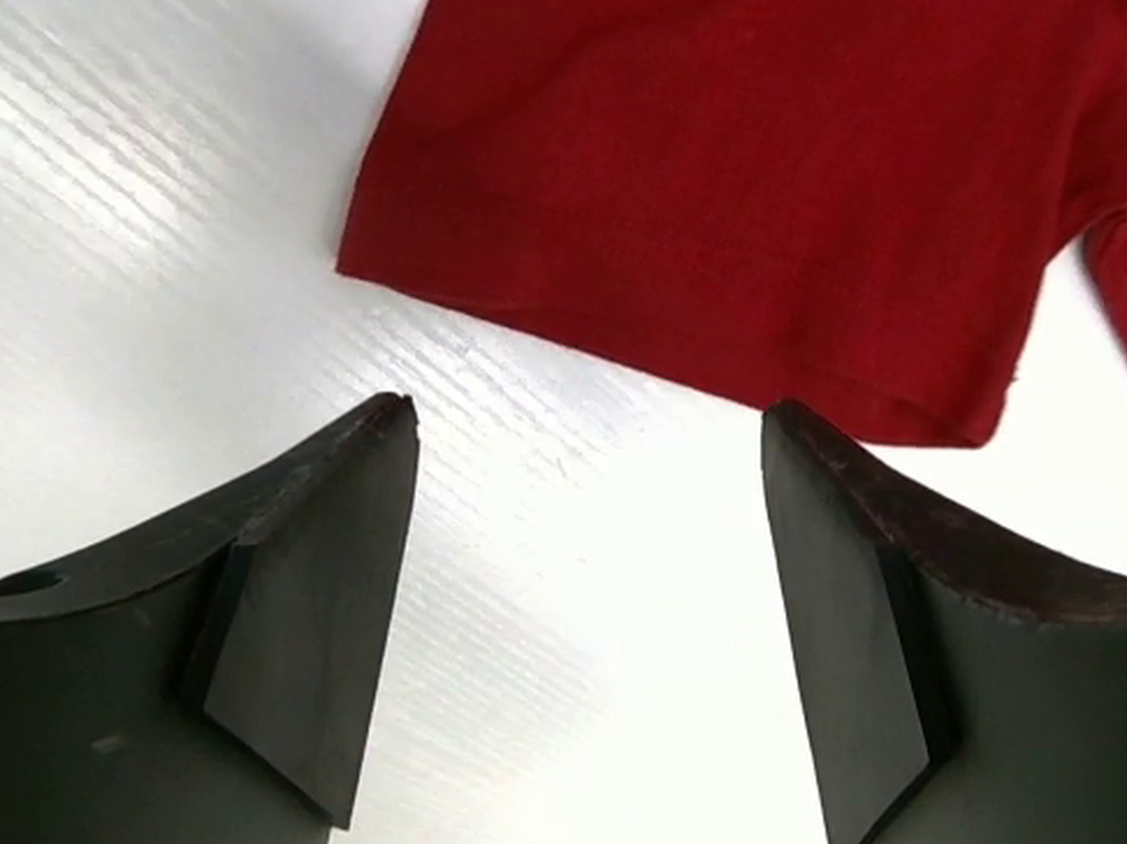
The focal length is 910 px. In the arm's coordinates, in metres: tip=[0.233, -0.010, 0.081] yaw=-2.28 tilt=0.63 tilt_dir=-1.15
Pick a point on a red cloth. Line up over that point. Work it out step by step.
Red cloth: at (801, 35)
Going straight down, the gripper lands at: (508, 288)
Error right in the image ≈ 0.073 m
Error up in the image ≈ 0.058 m
Image right, in the arm's axes = (cos(yaw), sin(yaw)) = (cos(-2.28), sin(-2.28)) = (-0.651, -0.759)
Image up, in the arm's axes = (-sin(yaw), cos(yaw)) = (0.759, -0.651)
Move = error right * image right + error up * image up = 0.073 * (-0.651, -0.759) + 0.058 * (0.759, -0.651) = (-0.004, -0.093) m
New position = tip + move = (0.233, -0.010) + (-0.004, -0.093) = (0.229, -0.103) m
Distance to move = sqrt((-0.004)^2 + (-0.093)^2) = 0.093 m
Already lined up (within 0.02 m)? 0.093 >= 0.02, so no
